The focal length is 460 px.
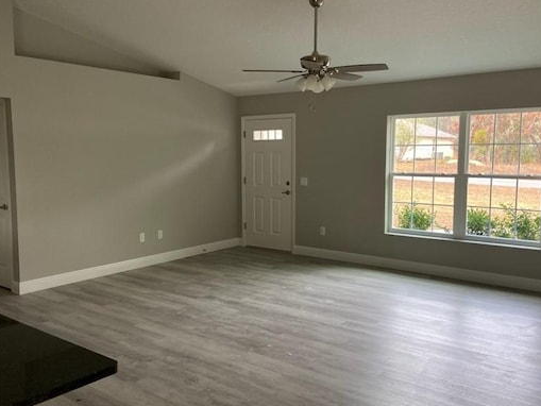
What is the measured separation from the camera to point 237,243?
7.90m

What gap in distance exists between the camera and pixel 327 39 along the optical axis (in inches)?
195

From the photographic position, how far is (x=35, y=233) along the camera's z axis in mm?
5135

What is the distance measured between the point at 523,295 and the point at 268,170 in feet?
13.1

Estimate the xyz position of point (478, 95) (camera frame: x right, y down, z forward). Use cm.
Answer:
(246, -127, 550)

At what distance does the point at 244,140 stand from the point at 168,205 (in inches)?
72.0

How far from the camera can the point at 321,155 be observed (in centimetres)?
683

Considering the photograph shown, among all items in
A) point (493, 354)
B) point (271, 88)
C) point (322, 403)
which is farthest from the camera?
point (271, 88)

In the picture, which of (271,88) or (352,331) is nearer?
(352,331)

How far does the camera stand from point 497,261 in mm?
5486

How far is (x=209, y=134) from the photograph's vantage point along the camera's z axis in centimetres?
724

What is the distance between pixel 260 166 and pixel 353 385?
16.0ft

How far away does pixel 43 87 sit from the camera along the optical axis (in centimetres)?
510

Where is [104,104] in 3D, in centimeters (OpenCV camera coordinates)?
(-206, -122, 573)

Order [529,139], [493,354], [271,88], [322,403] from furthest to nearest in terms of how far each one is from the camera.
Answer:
[271,88], [529,139], [493,354], [322,403]

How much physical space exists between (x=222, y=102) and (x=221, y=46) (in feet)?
6.26

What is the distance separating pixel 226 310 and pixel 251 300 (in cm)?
41

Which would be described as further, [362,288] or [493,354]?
[362,288]

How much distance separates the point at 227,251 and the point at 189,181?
1307 mm

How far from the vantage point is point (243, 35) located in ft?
16.9

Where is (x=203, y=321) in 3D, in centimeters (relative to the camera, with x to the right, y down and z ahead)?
(-62, 109, 427)

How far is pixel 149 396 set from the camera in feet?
9.63

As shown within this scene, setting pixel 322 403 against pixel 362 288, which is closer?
pixel 322 403
